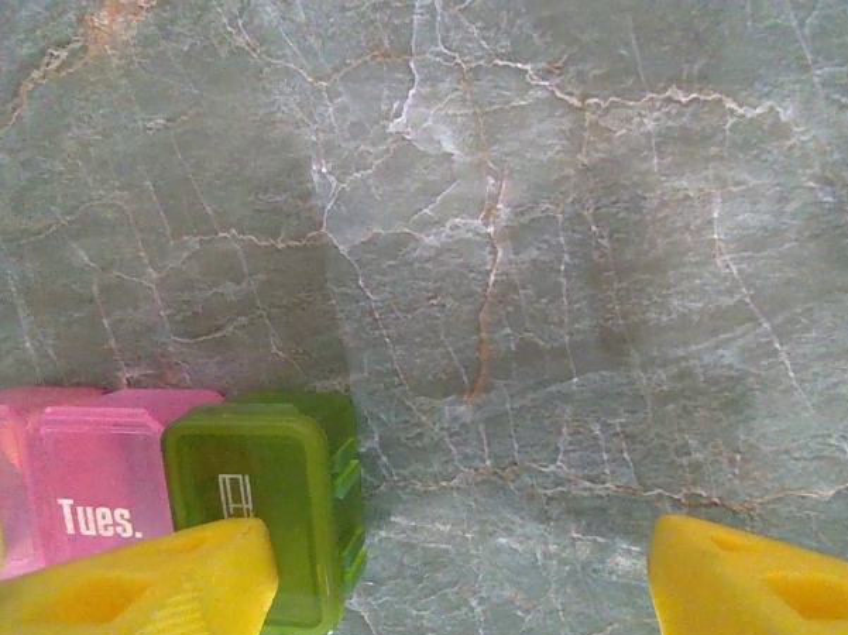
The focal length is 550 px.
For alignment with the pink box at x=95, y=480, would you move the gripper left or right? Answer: left
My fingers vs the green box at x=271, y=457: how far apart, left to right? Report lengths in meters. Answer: left 0.031
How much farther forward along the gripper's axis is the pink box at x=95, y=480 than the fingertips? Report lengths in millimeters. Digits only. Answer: 8
